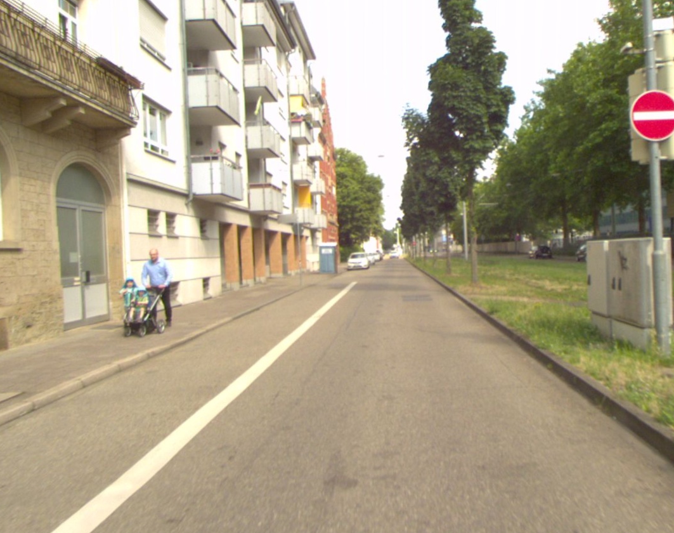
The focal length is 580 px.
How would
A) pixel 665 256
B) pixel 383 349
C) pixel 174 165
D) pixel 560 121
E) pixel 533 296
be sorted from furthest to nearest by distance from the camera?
pixel 665 256 → pixel 560 121 → pixel 174 165 → pixel 533 296 → pixel 383 349

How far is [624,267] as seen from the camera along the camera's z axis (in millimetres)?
7173

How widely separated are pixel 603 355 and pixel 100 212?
11.4 m

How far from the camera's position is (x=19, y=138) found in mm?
10886

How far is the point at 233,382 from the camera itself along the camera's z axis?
7955 millimetres

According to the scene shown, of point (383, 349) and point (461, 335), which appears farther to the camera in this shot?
point (461, 335)

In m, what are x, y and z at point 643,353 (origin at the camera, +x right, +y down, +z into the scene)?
(3.82, 1.07, 6.80)

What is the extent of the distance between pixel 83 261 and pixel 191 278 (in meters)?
5.83

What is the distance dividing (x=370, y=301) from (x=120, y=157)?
8320 millimetres

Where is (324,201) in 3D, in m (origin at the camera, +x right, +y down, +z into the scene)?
(-0.92, -6.27, 55.92)

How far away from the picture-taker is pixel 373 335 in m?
11.2

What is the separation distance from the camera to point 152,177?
53.8ft

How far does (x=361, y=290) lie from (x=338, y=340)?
1203cm

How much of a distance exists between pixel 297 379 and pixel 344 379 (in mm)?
654

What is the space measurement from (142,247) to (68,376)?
7.26 m

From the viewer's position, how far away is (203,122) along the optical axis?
20811mm

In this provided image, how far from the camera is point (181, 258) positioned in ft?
59.9

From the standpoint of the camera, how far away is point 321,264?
51305 mm

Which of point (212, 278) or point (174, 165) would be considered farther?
point (212, 278)

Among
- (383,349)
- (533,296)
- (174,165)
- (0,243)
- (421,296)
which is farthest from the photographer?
(421,296)

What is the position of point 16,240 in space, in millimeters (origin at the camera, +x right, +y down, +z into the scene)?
(-5540, -458, 10732)

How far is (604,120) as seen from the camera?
35305 mm

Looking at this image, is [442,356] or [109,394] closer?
[109,394]
